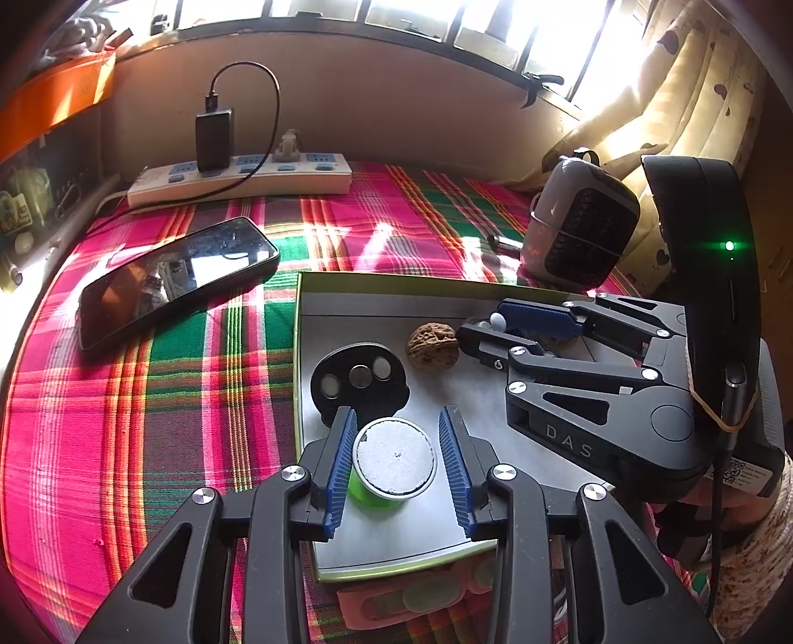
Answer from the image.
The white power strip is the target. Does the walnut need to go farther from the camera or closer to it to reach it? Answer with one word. farther
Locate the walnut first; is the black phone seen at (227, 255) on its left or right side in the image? left
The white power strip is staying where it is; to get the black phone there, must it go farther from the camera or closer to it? farther
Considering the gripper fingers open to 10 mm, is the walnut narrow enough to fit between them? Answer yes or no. no
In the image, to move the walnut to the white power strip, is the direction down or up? up
